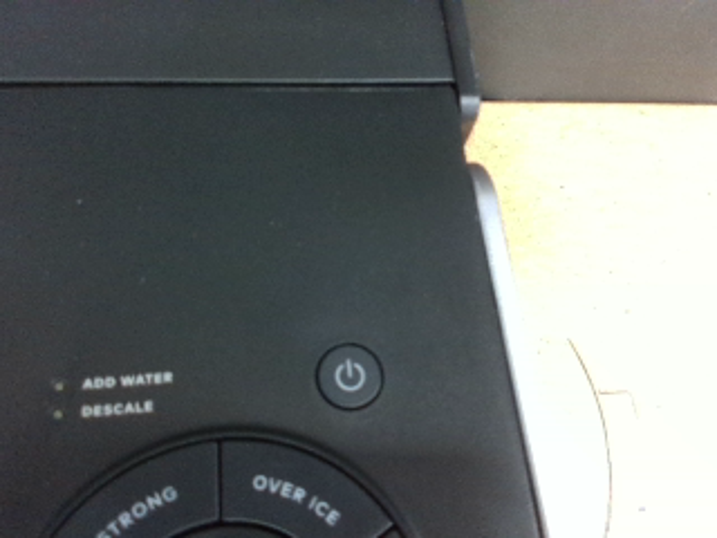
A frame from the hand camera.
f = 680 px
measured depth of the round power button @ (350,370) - 12.5 cm
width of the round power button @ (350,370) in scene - 1.1 cm
